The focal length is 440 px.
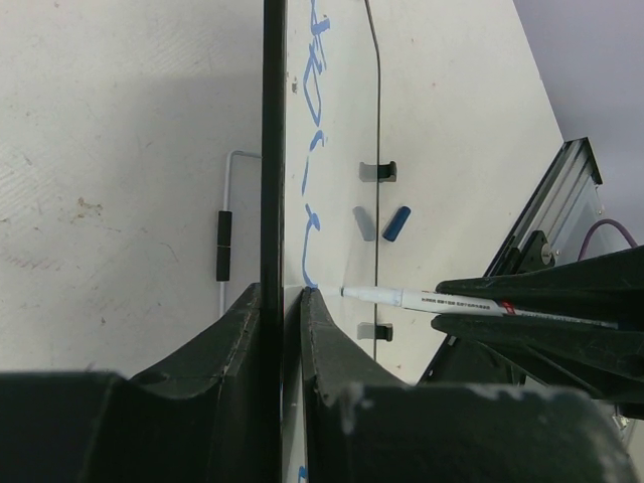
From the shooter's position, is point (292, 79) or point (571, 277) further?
point (571, 277)

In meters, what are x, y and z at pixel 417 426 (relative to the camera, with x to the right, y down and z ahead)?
(0.007, 0.013, 0.032)

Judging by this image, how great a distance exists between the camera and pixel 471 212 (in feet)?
1.740

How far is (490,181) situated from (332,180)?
0.423 metres

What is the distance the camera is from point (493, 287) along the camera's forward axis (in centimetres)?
20.1

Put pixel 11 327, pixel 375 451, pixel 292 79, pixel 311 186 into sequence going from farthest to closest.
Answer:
pixel 11 327, pixel 311 186, pixel 292 79, pixel 375 451

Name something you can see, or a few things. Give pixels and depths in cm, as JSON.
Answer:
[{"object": "blue marker cap", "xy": [395, 222], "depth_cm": 44.2}, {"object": "black sleeve", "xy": [222, 245], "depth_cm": 32.7}, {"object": "metal rail", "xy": [570, 171], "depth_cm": 68.7}]

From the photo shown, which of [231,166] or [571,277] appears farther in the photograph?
[231,166]

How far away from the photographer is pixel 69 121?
0.864 ft

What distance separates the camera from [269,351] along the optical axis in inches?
4.51

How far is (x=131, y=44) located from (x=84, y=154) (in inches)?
3.23

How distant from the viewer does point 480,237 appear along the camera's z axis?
0.544 m

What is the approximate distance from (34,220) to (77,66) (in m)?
0.100

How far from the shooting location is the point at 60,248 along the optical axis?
0.856ft

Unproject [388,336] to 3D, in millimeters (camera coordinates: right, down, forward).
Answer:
(64, 92, 423)

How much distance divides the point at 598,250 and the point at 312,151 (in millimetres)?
771

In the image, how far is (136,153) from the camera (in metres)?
0.288

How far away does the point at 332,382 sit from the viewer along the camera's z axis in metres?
0.072
